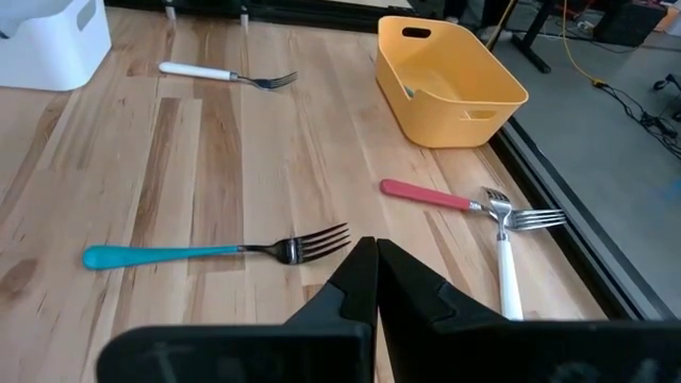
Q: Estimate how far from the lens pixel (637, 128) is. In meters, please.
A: 2.516 m.
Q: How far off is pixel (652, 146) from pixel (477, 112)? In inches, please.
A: 111.5 in.
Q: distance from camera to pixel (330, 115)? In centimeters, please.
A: 43.6 cm.
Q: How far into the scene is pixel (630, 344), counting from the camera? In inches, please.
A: 1.4 in.
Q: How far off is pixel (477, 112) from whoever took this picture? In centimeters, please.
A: 38.6 cm.
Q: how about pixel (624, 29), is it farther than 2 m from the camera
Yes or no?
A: Yes.
